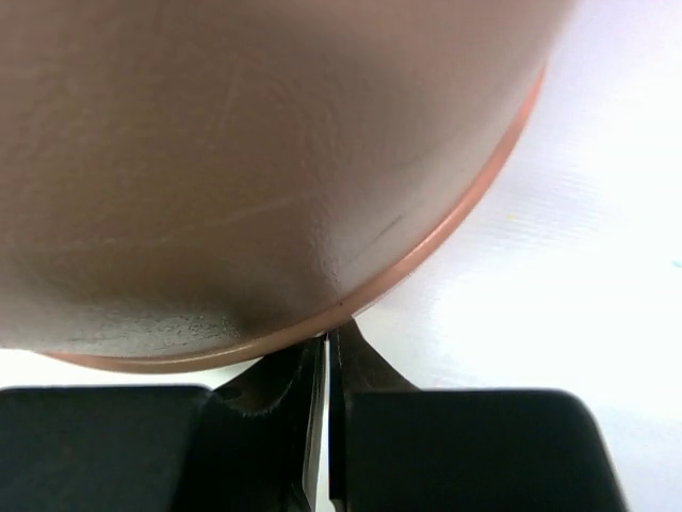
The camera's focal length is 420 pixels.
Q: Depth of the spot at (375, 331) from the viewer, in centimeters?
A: 20.6 centimeters
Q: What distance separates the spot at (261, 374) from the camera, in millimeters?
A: 87 millimeters
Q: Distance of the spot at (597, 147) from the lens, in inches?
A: 8.4 inches
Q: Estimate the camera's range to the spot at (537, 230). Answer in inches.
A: 8.2 inches
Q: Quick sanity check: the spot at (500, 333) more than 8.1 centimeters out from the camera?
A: yes
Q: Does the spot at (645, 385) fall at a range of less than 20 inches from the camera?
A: yes
